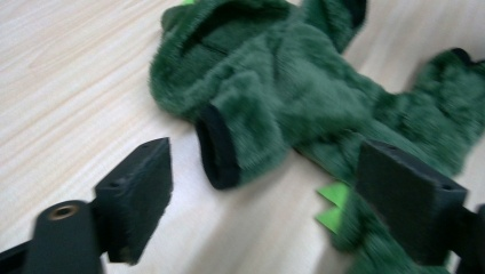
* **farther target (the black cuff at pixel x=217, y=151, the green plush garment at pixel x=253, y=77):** green plush garment
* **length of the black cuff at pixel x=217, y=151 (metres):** 0.05
